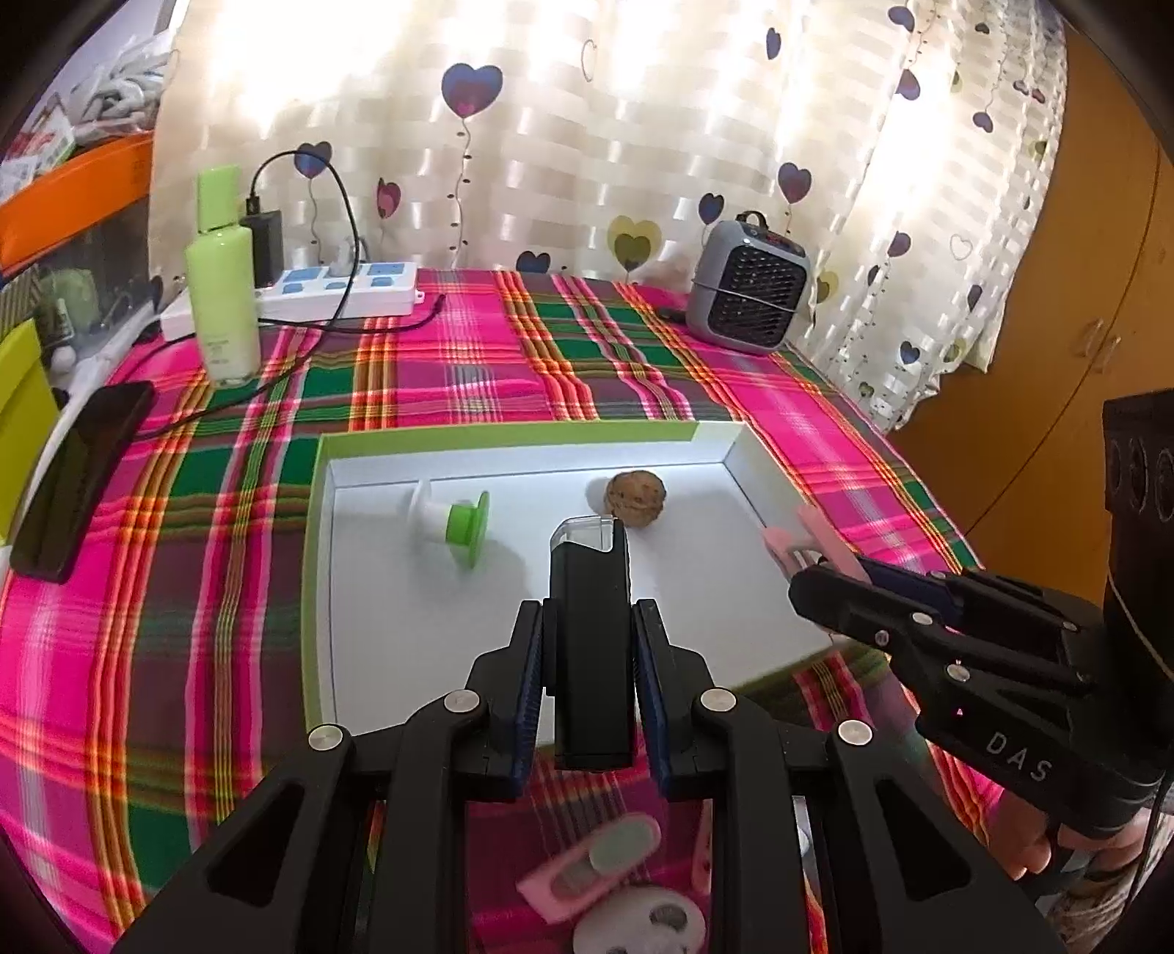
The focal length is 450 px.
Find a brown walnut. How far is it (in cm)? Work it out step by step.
Position in the image: (635, 497)
Endpoints: (604, 495), (664, 502)
Span in pixels = √((664 - 604)² + (502 - 495)²) = 60 px
True span ≈ 3.0 cm
Depth = focal length × true span / span in pixels = 450 × 3.0 / 60 = 22.5 cm
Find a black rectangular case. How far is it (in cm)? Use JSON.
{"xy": [589, 639], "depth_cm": 10.5}
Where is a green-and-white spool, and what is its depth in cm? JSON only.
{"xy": [459, 522], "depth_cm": 18.1}
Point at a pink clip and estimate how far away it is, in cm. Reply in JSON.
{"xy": [595, 867], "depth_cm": 10.5}
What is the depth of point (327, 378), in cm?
26.1
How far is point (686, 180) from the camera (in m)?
0.449
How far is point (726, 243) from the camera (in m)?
0.358
